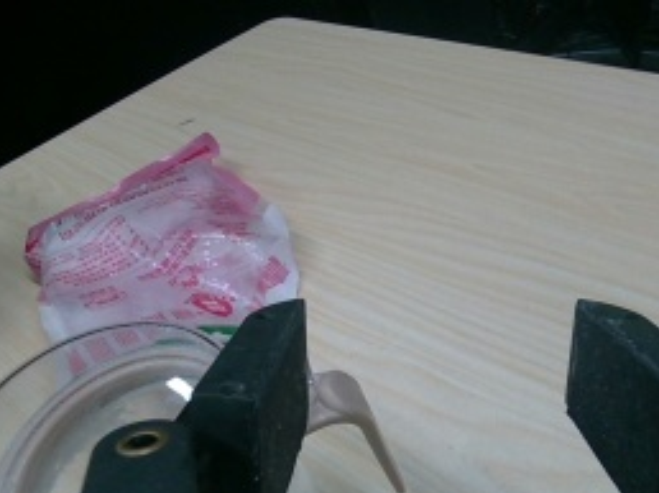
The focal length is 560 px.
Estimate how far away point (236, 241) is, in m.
0.314
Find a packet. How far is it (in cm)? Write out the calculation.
Pixel: (169, 249)
Edge pixels: (43, 326), (270, 204)
Span in pixels = √((270 − 43)² + (326 − 204)²) = 258 px
Real span ≈ 14.4 cm
Depth = focal length × real span ÷ span in pixels = 560 × 14.4 ÷ 258 = 31.3 cm
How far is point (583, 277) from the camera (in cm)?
29.6
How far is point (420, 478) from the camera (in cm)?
23.2
